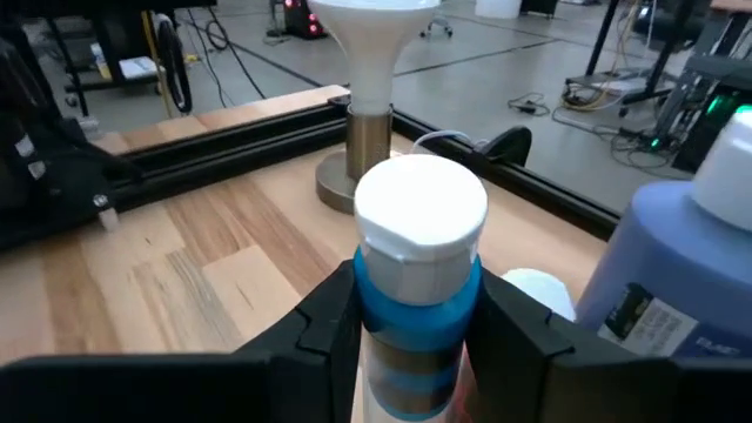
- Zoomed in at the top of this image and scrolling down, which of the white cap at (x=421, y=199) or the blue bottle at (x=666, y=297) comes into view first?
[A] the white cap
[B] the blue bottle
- A
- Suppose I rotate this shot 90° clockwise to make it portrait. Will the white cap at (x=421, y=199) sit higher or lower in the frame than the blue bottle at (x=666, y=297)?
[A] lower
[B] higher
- B
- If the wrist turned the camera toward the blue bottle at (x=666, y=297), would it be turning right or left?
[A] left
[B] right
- B
